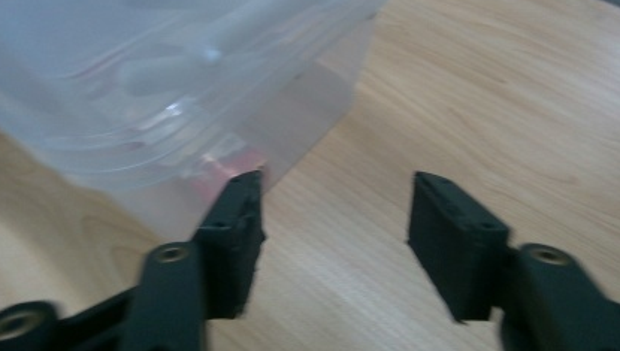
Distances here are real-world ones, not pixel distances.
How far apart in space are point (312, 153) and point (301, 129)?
0.062 feet

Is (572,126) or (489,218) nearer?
(489,218)

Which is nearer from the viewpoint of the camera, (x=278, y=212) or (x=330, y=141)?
(x=278, y=212)

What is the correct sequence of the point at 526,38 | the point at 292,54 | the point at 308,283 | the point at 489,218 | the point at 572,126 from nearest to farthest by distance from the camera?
1. the point at 489,218
2. the point at 292,54
3. the point at 308,283
4. the point at 572,126
5. the point at 526,38

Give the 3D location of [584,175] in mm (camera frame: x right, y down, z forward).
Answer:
(195, 0, 230)

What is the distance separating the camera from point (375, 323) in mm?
177

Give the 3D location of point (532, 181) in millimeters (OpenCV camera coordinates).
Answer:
(155, 4, 225)

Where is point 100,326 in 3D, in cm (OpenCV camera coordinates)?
(-4.0, 2.9, 6.1)

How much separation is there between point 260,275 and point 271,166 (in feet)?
0.227

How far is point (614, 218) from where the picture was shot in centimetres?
21.4

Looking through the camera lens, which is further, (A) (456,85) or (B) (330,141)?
(A) (456,85)

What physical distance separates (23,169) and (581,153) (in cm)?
38.5

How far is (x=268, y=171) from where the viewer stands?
21.3 cm

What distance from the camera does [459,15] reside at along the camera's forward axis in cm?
30.9

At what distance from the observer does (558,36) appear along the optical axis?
30.3cm

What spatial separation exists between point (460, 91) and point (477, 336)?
0.589 feet

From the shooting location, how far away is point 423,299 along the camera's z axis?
18.4 centimetres

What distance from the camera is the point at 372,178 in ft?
0.718

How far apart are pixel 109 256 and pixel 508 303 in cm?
19.4

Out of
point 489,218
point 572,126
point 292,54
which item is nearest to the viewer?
point 489,218

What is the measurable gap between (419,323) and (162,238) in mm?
153

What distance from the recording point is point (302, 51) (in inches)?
5.23

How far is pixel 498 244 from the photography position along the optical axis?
0.069 m
